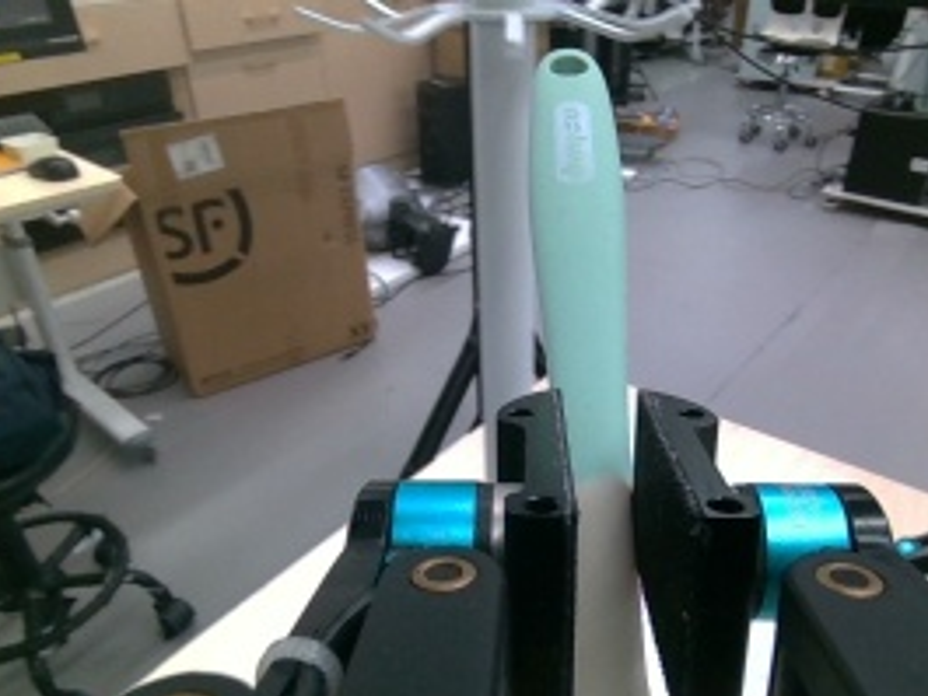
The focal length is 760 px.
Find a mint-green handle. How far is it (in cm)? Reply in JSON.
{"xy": [572, 134], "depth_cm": 13.9}
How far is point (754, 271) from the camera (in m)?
2.741
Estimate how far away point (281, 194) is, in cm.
184.8
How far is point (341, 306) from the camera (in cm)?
210.6
